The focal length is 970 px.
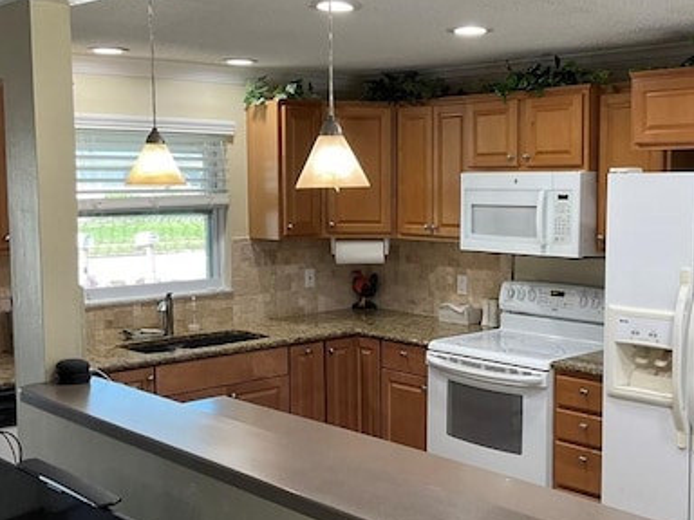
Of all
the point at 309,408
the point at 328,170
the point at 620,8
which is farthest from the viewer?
the point at 309,408

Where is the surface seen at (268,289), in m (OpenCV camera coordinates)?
(-0.46, 0.17, 5.71)

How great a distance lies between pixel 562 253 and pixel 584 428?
85 cm

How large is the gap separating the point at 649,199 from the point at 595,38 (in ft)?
2.68

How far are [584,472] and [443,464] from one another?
202 cm

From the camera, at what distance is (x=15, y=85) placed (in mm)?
2951

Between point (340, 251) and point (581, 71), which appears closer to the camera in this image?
point (581, 71)

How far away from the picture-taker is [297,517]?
199 centimetres

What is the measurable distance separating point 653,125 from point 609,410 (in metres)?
1.19

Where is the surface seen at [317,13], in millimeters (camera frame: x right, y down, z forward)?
(-106, -895, 3544)

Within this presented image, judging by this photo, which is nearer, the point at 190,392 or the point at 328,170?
the point at 328,170

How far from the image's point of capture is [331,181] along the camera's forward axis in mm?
2285

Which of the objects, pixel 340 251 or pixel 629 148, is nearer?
pixel 629 148

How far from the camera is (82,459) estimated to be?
2702 millimetres

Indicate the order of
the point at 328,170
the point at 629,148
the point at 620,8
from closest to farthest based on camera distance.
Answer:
the point at 328,170, the point at 620,8, the point at 629,148

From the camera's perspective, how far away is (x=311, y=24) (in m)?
3.78

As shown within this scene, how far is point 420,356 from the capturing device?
16.3 feet

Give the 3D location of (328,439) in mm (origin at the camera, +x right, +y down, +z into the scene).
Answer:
(-46, 442, 2386)

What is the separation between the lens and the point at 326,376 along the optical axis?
5.21m

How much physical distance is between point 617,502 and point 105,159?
303 centimetres

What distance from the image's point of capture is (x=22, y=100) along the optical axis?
2.91m

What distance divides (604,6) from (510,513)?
215 cm

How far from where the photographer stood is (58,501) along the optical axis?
6.88 feet
